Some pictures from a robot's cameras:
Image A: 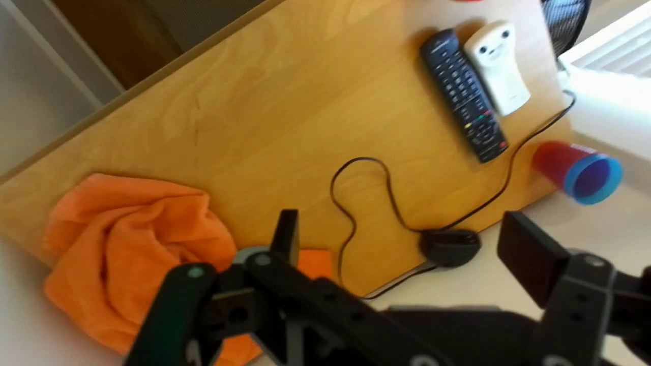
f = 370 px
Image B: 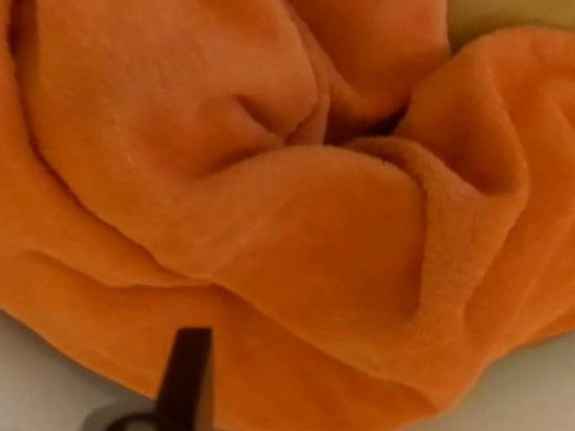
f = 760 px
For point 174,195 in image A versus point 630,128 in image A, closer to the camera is point 174,195 in image A.
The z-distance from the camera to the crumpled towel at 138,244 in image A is 0.485 meters.
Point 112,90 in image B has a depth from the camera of 0.253 meters.
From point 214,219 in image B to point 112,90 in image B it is 0.056 meters.
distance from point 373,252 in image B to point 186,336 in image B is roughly 0.147 meters
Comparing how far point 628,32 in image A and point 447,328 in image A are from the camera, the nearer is point 447,328 in image A.
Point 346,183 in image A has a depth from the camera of 0.570 meters.
